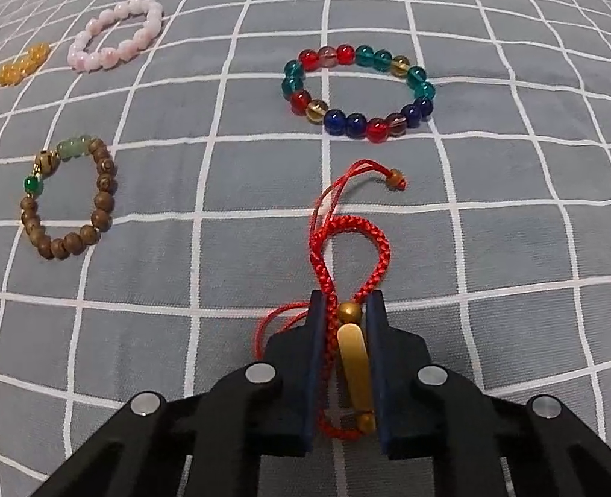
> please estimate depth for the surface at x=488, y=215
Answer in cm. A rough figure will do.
13 cm
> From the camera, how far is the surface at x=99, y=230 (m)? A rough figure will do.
0.14 m
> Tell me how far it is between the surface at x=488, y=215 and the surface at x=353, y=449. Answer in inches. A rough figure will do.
4 in
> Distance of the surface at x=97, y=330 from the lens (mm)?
121 mm
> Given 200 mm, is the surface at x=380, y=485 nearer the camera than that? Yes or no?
yes
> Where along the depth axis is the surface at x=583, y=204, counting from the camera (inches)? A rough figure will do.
5 in
